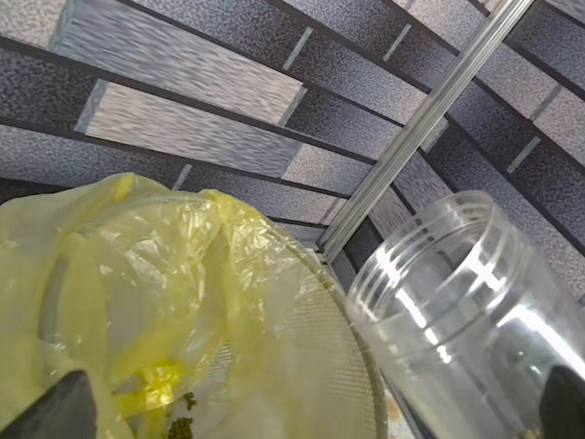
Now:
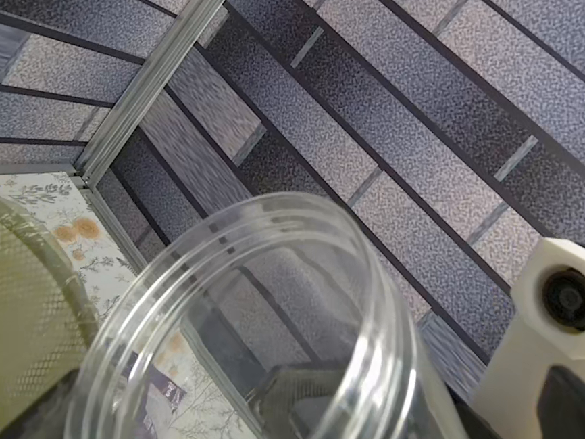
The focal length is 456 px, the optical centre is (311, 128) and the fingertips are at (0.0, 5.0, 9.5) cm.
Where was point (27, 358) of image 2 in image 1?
[331, 367]
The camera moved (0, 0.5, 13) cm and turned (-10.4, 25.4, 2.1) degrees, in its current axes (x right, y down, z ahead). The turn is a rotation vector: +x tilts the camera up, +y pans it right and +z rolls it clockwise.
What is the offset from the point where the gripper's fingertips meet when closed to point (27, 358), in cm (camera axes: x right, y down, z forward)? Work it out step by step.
In image 1: (331, 367)
Lens distortion: small
Corrected for the turn = (331, 367) rotated by (10.4, -25.4, -2.1) degrees = (132, 285)
Parallax in x = 132 − 27 = 105 px
Pixels from centre = 132 − 311 = -179 px
Depth = (focal length × move right − pixels from centre × move ahead) ÷ parallax = (456 × 0 − (-179) × 13) ÷ 105 = (0 − (-2327)) ÷ 105 = 2327 ÷ 105 = 22.2 cm
Right of the camera ≈ -13.9 cm
Down from the camera ≈ 10.5 cm
Offset = (right, down, depth) − fingertips = (-13.9, 10.5, 22.2) − (0.0, 5.0, 9.5) = (-13.9, 5.5, 12.7) cm
Would closing now pinch that exact spot? no
